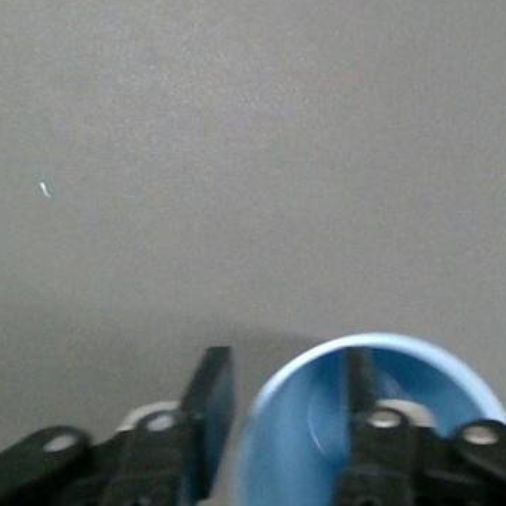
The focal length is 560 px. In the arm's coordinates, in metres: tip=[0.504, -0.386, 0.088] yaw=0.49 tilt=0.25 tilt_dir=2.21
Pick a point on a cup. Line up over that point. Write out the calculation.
Cup: pixel (306, 460)
Going straight down, the gripper lands at: (298, 380)
Offset right in the image ≈ 0.001 m
Offset up in the image ≈ -0.028 m
Image right, in the arm's axes = (cos(yaw), sin(yaw)) = (cos(0.49), sin(0.49)) = (0.882, 0.471)
Image up, in the arm's axes = (-sin(yaw), cos(yaw)) = (-0.471, 0.882)
Move = offset right · image right + offset up · image up = 0.001 · (0.882, 0.471) + (-0.028) · (-0.471, 0.882) = (0.014, -0.024) m
Goal = tip + move = (0.504, -0.386) + (0.014, -0.024) = (0.518, -0.410) m
Distance to move = √(0.014² + (-0.024)²) = 0.028 m
Lined up before moving (within 0.02 m)? 0.028 ≥ 0.02, so no
